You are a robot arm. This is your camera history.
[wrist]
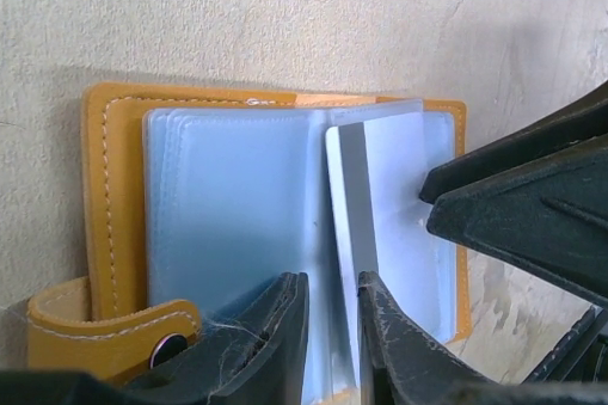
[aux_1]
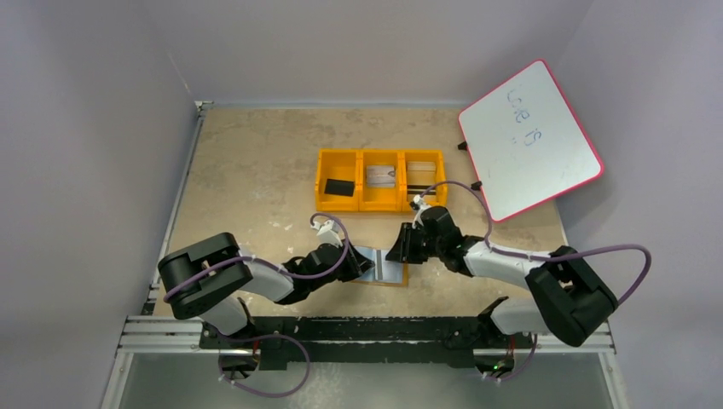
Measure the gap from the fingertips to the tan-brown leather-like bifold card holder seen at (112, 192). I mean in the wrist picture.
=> about 6.7 cm
